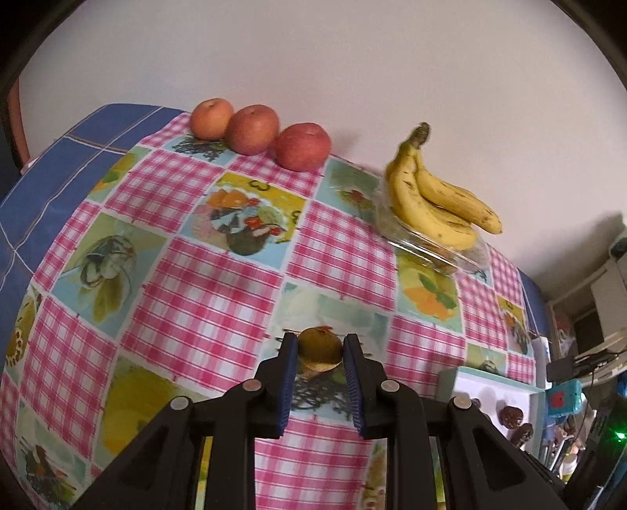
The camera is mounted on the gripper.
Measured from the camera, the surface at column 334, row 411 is 0.193 m away.
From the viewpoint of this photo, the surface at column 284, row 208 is 0.279 m away.
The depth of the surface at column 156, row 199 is 0.226 m.
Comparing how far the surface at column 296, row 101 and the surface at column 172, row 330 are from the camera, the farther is the surface at column 296, row 101.
